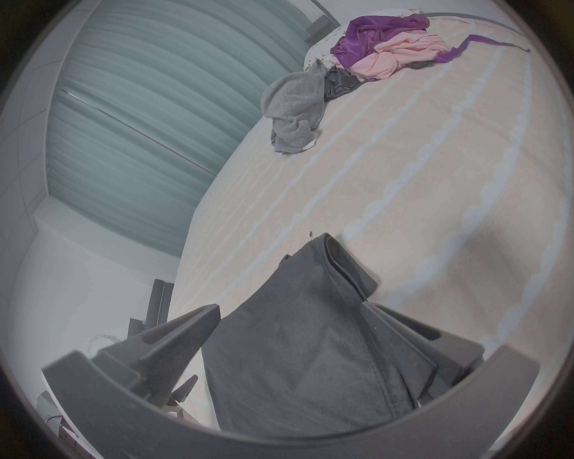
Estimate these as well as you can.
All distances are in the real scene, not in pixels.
Straight-line distance, pixel (299, 308) to pixel (351, 280): 6.2 centimetres.
From the viewpoint of this photo, pixel (279, 177) is 31.6 centimetres away.
In terms of distance to the camera, between pixel (351, 280) and pixel (244, 161) the larger belongs to pixel (244, 161).
Looking through the camera, pixel (298, 243) is about 20.5 centimetres away.
